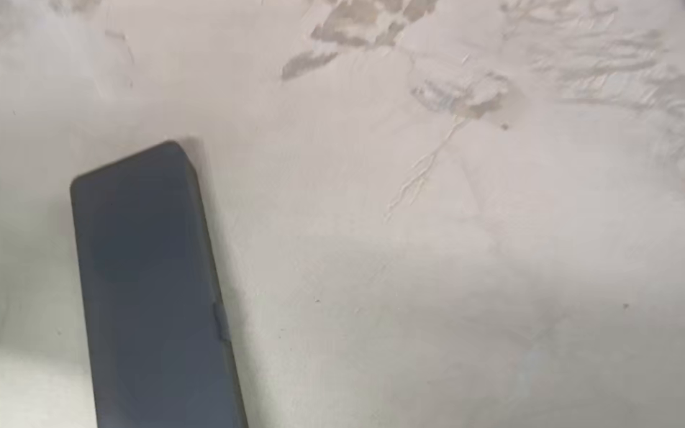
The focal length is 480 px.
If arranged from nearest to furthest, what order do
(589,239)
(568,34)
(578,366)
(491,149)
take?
1. (578,366)
2. (589,239)
3. (491,149)
4. (568,34)

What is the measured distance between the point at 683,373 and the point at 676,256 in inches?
1.89

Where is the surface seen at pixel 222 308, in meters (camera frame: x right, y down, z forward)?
(-0.061, 0.045, 0.237)

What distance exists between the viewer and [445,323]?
9.42 inches

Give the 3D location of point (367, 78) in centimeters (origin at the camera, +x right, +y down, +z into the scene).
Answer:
(1.1, -6.9, 29.5)

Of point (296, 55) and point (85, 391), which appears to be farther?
point (296, 55)

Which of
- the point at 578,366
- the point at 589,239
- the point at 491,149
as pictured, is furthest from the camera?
the point at 491,149

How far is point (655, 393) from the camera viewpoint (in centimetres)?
22.3

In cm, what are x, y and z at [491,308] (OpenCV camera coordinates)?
(6.7, 4.2, 24.0)

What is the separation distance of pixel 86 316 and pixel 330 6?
0.726 ft

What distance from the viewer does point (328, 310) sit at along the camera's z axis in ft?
0.806

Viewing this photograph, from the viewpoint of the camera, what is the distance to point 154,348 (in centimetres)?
22.4

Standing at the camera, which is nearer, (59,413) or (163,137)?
(59,413)

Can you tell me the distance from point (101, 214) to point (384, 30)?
0.618ft

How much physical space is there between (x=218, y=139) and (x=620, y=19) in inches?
8.44

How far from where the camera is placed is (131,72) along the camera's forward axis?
0.315 metres

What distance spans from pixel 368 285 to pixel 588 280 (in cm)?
9.7

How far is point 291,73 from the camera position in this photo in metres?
0.302

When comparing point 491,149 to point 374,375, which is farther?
point 491,149

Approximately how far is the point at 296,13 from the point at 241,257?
0.487 feet

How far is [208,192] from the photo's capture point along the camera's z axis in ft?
0.907

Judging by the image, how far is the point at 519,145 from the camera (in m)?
0.271

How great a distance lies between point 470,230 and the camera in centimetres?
25.6
